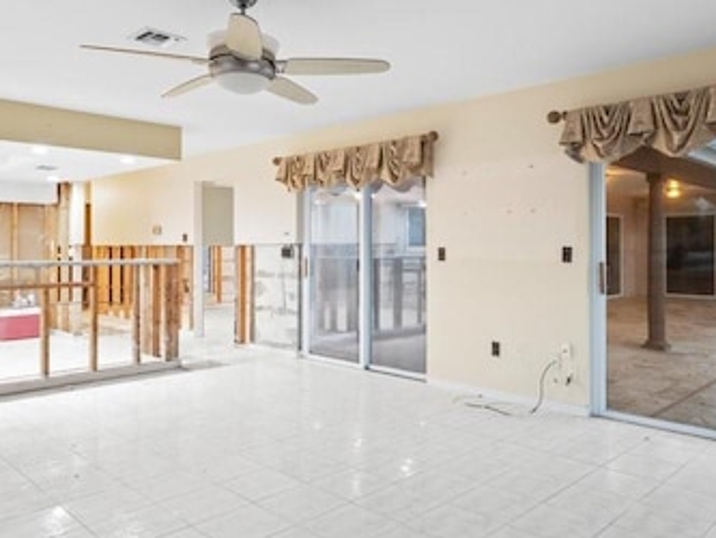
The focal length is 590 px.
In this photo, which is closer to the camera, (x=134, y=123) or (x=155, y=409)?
(x=155, y=409)

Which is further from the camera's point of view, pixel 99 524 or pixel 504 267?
pixel 504 267

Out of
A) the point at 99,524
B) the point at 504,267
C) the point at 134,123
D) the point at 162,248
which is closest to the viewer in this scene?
the point at 99,524

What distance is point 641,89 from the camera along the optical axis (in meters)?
4.09

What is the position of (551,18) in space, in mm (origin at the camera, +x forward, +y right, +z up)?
(3304, 1123, 1454)

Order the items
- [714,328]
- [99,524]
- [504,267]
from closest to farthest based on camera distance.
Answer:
[99,524]
[714,328]
[504,267]

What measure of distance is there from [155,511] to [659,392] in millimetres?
3869

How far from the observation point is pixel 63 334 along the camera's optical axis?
363 inches

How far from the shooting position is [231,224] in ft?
26.1

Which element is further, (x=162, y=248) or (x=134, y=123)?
(x=162, y=248)

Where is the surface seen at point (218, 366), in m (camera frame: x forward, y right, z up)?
(6.60, -1.50, -1.04)

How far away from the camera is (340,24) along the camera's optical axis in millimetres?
3393

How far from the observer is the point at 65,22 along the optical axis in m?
3.44

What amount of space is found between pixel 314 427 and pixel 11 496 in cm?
187

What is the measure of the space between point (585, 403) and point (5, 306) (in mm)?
8303

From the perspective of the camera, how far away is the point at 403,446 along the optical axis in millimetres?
3922

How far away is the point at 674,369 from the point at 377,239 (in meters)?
3.09

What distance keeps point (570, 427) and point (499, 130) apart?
2426 millimetres

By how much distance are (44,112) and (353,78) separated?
3153mm

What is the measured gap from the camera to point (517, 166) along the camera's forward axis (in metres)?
4.84

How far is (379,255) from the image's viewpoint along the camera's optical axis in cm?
647

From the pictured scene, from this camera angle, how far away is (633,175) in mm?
4618

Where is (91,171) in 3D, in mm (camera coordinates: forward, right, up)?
(8210, -3637, 1371)
